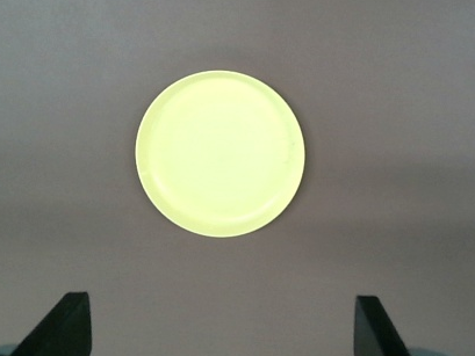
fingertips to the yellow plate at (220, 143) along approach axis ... 13.7 inches
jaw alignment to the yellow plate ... 1.1 inches left; 0.7 inches up
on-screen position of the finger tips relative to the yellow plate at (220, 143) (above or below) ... below
